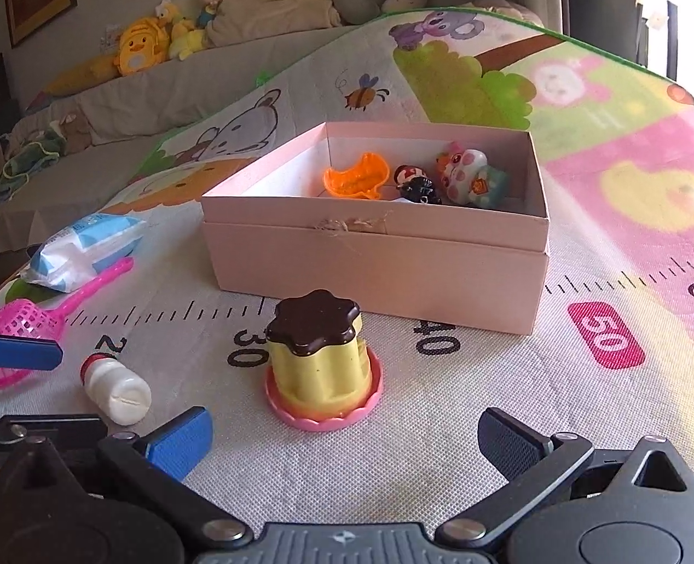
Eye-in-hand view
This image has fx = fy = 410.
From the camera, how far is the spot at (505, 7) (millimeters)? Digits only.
668
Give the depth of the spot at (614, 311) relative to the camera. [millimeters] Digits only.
213
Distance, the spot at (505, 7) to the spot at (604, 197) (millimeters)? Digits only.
615
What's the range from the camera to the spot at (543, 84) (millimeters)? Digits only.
440
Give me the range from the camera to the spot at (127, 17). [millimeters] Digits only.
1382
